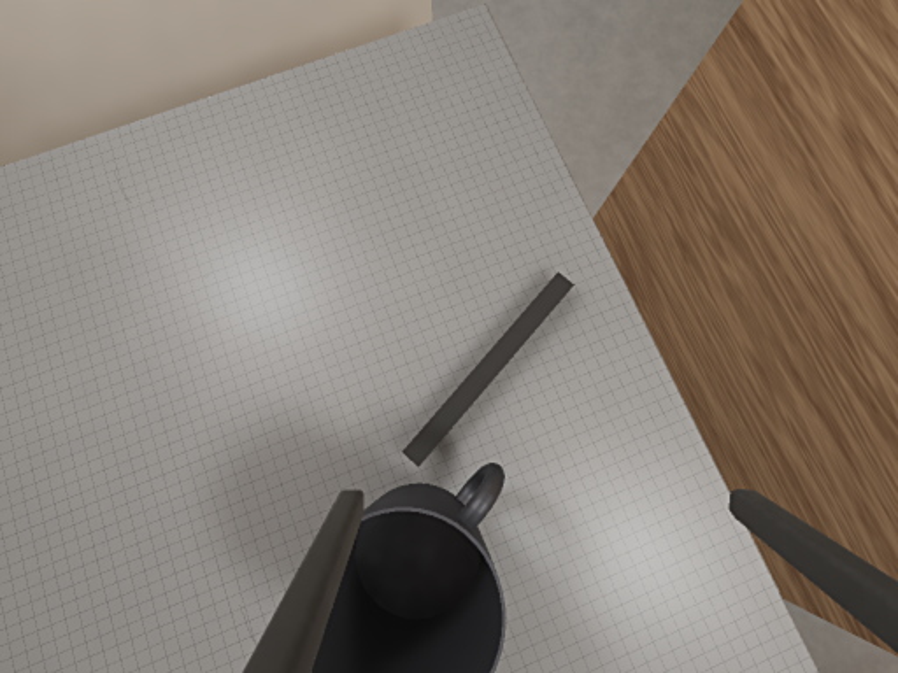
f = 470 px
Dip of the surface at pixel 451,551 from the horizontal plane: 0°
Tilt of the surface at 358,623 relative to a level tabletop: 89°
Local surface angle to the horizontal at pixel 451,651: 89°
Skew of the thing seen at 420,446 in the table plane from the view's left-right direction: 49°
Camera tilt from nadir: 11°
